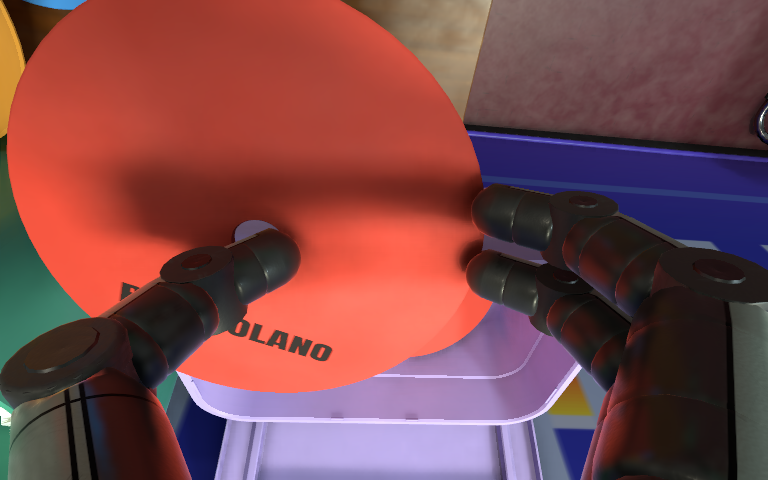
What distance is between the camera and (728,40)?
3.010 feet

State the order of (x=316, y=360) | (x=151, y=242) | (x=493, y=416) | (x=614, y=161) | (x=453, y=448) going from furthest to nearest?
(x=614, y=161) > (x=453, y=448) > (x=493, y=416) > (x=316, y=360) > (x=151, y=242)

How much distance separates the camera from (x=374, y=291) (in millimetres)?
136

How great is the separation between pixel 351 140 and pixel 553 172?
2.927 feet

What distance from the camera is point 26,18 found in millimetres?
241

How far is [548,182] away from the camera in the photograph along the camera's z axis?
85.6cm

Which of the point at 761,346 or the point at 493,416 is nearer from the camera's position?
the point at 761,346

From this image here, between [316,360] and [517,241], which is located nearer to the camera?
[517,241]

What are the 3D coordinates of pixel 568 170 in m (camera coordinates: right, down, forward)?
(0.440, -0.166, 0.906)

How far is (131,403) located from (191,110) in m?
0.076

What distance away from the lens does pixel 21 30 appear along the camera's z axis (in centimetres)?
24.5

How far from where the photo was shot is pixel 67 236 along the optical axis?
0.124m

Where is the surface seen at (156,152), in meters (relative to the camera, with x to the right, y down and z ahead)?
(-0.066, -0.025, 0.111)

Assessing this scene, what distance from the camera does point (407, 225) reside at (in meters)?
0.123

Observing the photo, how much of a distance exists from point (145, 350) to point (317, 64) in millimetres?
79

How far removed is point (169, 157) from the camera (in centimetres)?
11.1

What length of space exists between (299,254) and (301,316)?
0.034 m

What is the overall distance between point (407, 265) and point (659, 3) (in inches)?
43.46

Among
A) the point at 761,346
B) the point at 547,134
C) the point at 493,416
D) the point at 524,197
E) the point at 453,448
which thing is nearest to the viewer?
the point at 761,346

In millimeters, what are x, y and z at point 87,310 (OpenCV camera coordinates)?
(-109, 26, 139)

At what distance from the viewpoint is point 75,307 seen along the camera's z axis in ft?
0.677

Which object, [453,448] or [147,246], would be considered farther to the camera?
[453,448]

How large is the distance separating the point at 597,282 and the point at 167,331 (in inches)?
3.80
